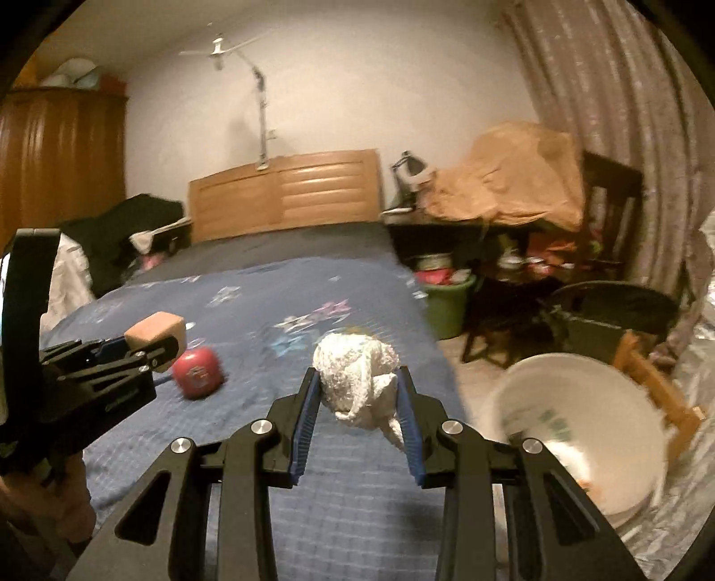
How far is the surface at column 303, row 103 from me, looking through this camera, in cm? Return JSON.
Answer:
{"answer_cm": 158.4}
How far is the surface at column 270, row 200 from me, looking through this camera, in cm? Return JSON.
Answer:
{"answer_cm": 181.8}
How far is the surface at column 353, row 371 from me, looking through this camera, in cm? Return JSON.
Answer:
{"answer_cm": 11.4}
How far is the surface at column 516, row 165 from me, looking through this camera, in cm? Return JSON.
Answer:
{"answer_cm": 118.2}
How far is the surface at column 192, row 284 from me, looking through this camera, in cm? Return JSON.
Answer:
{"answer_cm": 91.5}
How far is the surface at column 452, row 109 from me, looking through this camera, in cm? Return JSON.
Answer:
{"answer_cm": 156.7}
